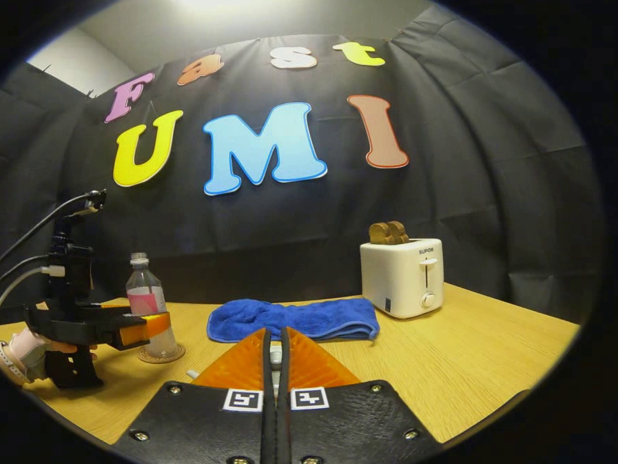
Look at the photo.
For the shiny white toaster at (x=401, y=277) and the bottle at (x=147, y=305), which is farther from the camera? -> The shiny white toaster
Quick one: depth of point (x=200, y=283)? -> 582 mm
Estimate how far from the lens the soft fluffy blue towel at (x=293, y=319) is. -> 388 mm
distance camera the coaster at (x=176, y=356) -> 244 mm
